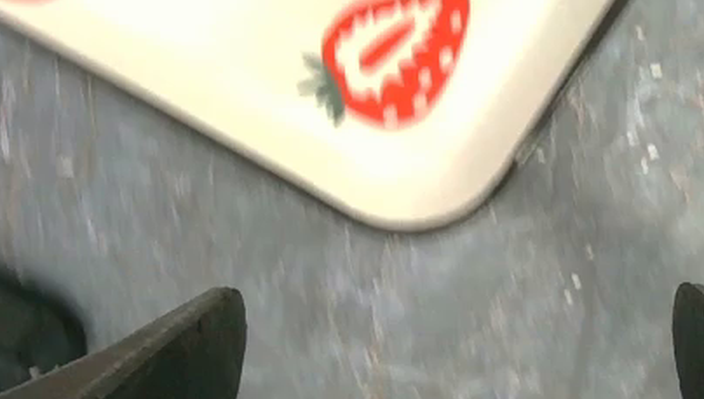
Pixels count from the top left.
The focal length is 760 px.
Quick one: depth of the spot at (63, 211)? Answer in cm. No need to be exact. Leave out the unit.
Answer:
32
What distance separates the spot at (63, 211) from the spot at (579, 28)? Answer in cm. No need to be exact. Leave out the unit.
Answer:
21
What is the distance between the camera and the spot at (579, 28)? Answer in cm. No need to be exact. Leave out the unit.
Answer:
26
